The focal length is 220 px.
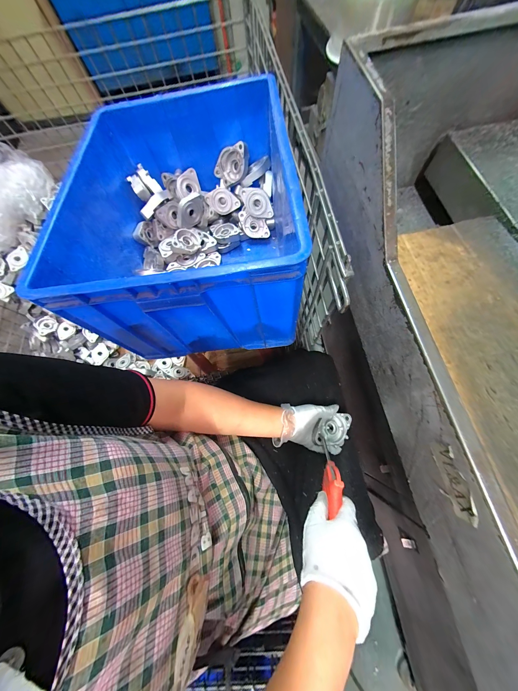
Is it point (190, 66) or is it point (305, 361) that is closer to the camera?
point (305, 361)

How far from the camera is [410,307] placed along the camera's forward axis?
27.5 cm

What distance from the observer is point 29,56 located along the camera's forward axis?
2.059ft

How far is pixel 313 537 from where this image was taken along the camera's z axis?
0.266m

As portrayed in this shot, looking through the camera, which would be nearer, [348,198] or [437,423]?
[437,423]

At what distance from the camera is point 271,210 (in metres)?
0.611

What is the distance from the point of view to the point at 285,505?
0.410 metres

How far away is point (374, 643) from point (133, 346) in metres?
1.327

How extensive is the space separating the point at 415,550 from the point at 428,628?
211 mm

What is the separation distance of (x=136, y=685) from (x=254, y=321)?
15.78 inches

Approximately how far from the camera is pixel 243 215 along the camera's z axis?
63.3 centimetres

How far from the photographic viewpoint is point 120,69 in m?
0.759

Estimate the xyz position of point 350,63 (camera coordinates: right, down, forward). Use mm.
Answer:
(130, -401, 309)

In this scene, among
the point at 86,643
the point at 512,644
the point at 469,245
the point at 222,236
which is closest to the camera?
the point at 86,643

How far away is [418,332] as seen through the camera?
0.264 meters

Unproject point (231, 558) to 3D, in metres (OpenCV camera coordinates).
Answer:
(-0.040, 0.317, 0.324)

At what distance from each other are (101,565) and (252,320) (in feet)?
1.160

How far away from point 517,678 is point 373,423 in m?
0.453

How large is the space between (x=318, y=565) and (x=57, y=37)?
1.591 meters

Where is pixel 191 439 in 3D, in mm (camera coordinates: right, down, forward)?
(-113, 157, 364)

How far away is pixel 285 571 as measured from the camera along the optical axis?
39.2 centimetres

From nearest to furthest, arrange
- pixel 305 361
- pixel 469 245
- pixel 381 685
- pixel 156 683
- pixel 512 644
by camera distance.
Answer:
pixel 156 683
pixel 512 644
pixel 469 245
pixel 305 361
pixel 381 685

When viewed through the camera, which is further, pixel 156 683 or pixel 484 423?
pixel 484 423
